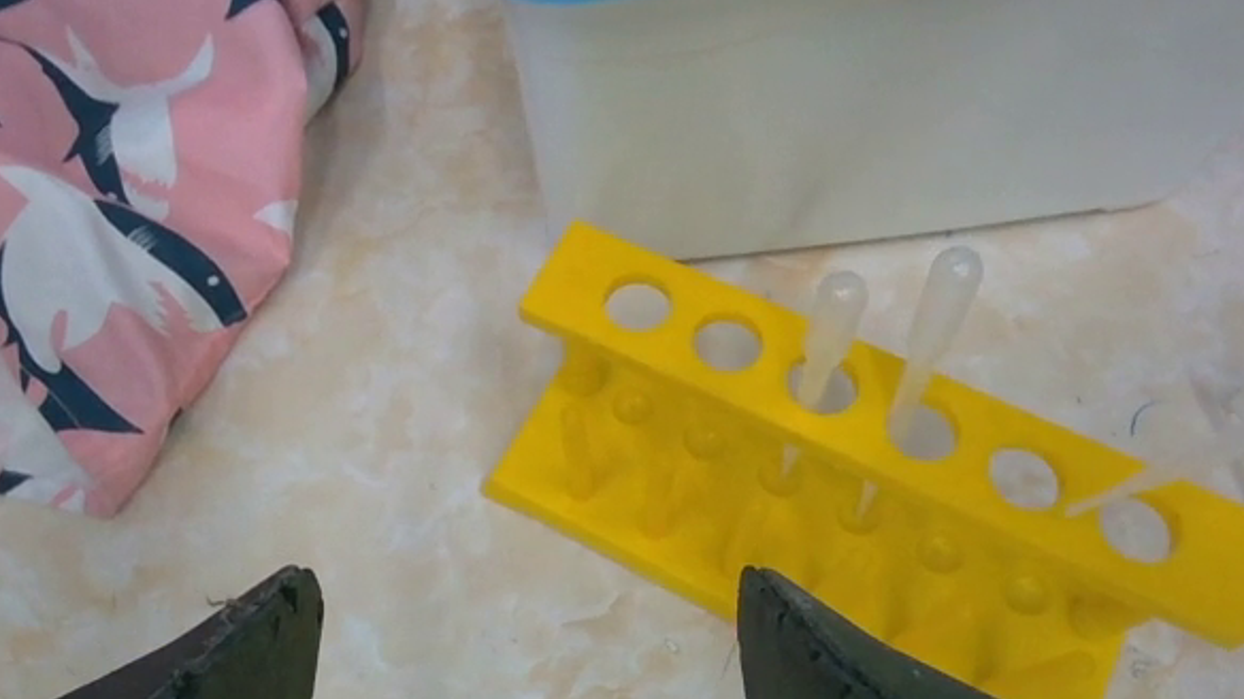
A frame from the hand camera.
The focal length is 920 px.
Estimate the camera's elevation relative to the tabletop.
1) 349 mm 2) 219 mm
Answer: 1
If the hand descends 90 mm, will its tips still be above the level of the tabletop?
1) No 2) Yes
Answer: 2
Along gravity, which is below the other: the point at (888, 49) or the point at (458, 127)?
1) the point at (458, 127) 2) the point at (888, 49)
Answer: 1
